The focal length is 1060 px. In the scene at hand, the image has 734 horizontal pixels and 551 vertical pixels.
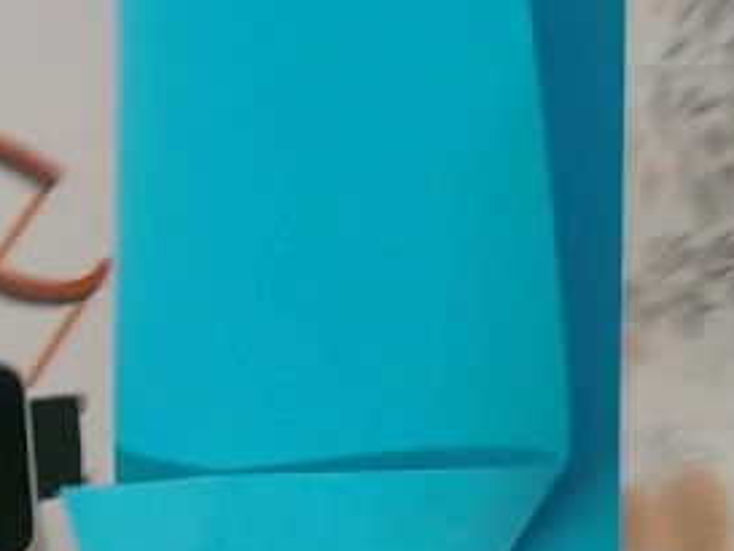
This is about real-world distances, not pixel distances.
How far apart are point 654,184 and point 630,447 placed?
100mm

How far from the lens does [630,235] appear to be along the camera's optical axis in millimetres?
404

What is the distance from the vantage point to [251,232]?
14.7 cm

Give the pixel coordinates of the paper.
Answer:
(361,216)

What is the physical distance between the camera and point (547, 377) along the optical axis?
113 millimetres

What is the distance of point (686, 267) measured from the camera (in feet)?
1.197

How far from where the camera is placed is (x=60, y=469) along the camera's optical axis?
0.769 ft

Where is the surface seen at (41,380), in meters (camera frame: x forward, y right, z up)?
(0.698, -0.207, -0.068)

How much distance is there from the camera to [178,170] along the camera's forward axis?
6.27 inches

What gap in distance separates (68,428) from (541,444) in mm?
152

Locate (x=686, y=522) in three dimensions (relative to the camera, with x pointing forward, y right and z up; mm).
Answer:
(356, 111, -86)

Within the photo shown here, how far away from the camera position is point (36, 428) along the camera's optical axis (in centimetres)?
23.1

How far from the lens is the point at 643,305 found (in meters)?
0.392
